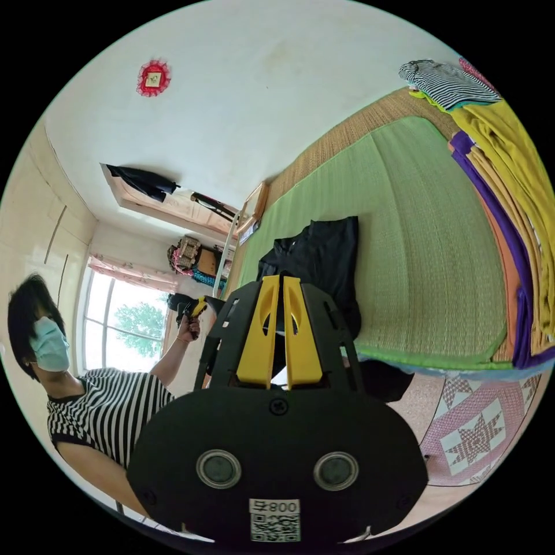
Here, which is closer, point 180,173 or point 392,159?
point 392,159

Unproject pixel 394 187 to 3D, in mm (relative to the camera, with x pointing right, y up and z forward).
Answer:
(340, 289, 377)

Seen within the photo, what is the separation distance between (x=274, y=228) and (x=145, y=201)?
94.52 inches

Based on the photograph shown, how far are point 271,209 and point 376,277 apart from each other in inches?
37.50

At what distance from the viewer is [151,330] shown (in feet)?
10.130

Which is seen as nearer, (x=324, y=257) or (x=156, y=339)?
(x=324, y=257)

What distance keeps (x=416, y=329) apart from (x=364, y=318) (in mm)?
133

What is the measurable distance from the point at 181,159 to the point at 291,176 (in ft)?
3.358

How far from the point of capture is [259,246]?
1.109 m

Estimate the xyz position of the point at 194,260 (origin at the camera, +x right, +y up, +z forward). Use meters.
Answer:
(-1.632, 0.402, 2.754)

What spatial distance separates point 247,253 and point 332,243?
0.891 m

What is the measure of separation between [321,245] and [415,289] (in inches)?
13.67

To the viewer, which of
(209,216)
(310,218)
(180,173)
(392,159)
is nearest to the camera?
(392,159)

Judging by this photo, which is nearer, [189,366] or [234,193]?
[234,193]

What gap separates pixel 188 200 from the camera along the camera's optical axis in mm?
1773

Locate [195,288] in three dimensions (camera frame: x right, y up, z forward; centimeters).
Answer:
(-204.2, -15.3, 351.9)

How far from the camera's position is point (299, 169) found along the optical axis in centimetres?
91.7

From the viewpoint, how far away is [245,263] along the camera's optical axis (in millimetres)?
1242

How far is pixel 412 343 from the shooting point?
260 millimetres

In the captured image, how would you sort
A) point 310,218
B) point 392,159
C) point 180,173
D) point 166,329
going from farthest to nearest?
point 166,329
point 180,173
point 310,218
point 392,159

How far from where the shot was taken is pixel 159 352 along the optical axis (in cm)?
312.3

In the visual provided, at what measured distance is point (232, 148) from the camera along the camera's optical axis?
3.159 ft

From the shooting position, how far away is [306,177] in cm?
82.4
